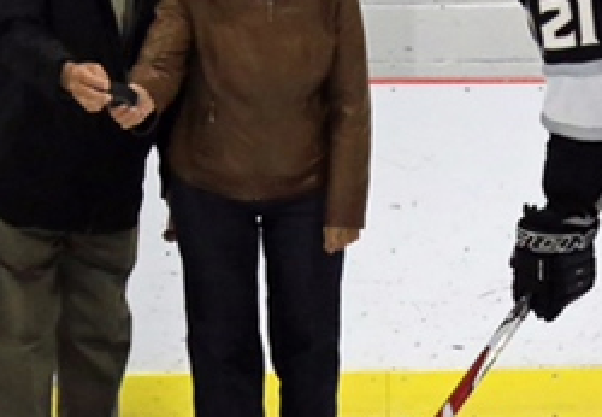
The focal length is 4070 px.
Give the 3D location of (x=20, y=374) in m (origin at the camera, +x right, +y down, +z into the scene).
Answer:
(-0.46, 0.28, 6.73)

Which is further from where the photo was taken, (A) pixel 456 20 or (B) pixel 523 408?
(A) pixel 456 20

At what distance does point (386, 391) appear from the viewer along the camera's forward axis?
9874 mm

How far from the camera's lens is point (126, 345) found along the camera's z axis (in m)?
6.89

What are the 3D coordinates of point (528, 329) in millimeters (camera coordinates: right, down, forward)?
(553, 293, 9914)

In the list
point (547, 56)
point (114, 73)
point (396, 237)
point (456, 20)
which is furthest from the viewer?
point (456, 20)

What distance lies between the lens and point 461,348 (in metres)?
9.89

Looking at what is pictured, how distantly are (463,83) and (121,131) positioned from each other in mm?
3312

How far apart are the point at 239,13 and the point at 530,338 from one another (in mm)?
3602

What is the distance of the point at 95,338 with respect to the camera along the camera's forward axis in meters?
6.83

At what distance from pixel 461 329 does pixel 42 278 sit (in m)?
3.29

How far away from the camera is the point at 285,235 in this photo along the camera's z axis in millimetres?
6597

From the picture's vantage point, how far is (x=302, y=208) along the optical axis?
6589 millimetres

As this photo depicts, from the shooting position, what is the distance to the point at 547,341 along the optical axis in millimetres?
9962

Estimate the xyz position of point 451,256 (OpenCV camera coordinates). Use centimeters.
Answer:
(36, 12, 988)

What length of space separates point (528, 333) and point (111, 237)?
3.27m

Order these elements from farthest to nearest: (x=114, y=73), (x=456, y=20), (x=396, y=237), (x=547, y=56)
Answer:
1. (x=456, y=20)
2. (x=396, y=237)
3. (x=114, y=73)
4. (x=547, y=56)

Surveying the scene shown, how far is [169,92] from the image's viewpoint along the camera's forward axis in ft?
21.3

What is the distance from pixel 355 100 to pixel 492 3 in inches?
226

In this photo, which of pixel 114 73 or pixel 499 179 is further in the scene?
pixel 499 179

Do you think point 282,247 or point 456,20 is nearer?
point 282,247

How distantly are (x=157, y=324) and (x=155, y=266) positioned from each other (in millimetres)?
140

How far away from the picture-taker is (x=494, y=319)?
32.6 feet
